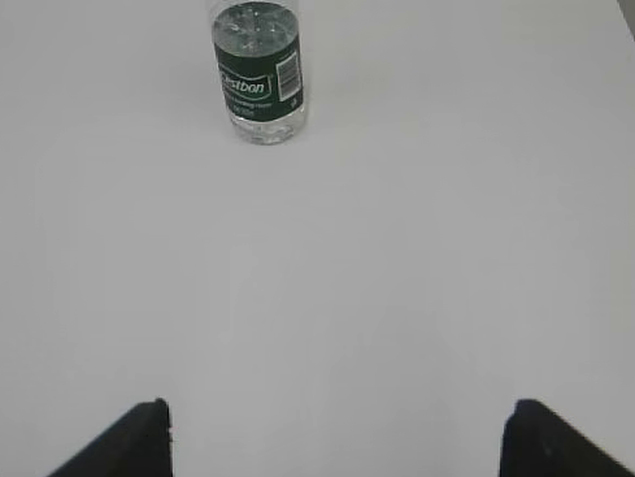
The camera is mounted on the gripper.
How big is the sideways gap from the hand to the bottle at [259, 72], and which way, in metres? 0.041 to the left
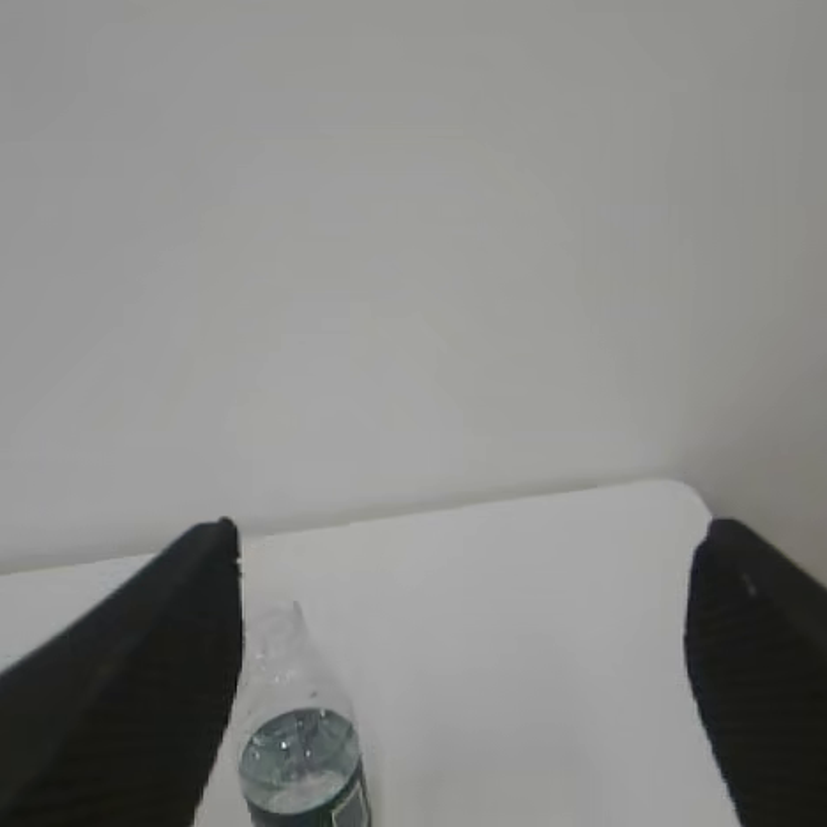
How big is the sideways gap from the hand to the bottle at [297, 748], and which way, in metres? 0.069 to the left
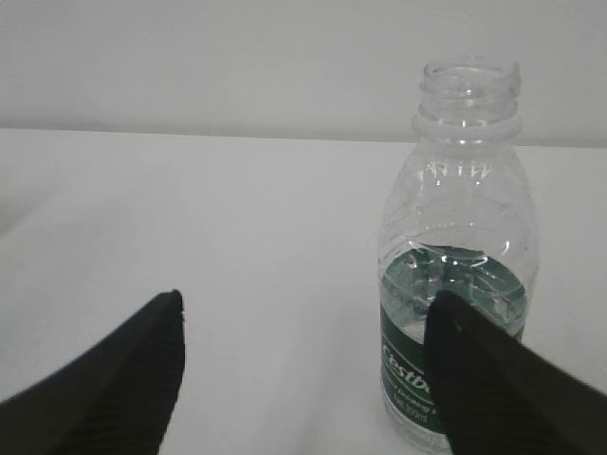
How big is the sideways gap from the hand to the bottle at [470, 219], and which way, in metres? 0.134 to the right
